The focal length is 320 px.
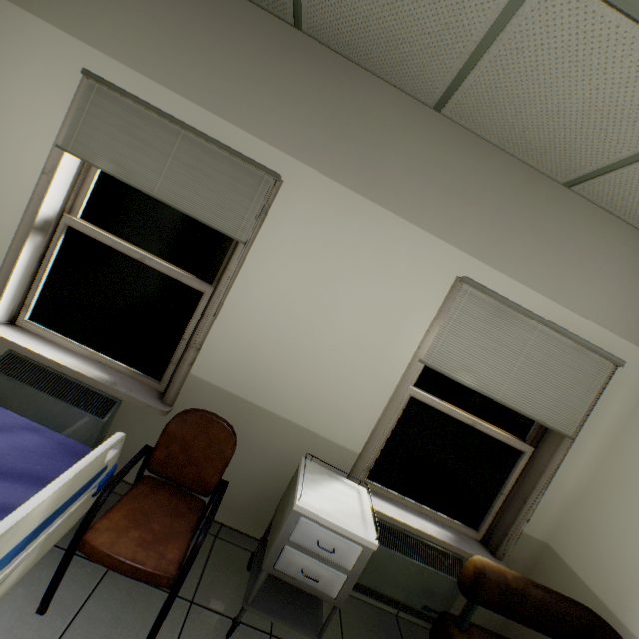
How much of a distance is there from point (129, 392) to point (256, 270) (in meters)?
1.17

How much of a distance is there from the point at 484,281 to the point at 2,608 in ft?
10.2

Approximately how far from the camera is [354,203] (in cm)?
213

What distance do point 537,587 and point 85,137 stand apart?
152 inches

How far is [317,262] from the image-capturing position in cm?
216

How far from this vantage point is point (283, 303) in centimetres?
218

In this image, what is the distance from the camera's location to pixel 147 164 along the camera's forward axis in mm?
2014

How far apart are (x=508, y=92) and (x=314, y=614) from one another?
3.09m

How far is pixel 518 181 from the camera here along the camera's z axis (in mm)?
2154

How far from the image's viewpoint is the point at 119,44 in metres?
1.98

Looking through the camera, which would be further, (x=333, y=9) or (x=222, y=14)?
(x=222, y=14)

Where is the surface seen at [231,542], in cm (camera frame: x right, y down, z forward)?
(-64, 162, 232)

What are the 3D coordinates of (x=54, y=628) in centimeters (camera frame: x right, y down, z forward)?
(-121, 141, 145)

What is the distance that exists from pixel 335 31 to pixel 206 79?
84 centimetres

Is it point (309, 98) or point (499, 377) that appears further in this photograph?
point (499, 377)

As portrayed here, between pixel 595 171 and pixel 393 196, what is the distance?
46.4 inches

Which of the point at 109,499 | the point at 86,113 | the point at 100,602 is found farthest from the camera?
the point at 109,499

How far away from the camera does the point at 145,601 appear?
172 cm

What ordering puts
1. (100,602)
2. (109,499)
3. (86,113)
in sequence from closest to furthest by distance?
(100,602), (86,113), (109,499)

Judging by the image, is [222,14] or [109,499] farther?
[109,499]

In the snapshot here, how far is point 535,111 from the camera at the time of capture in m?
1.71

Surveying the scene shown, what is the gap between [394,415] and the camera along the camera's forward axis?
2.40m

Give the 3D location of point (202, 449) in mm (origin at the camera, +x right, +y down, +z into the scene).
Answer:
(-715, 794, 1947)
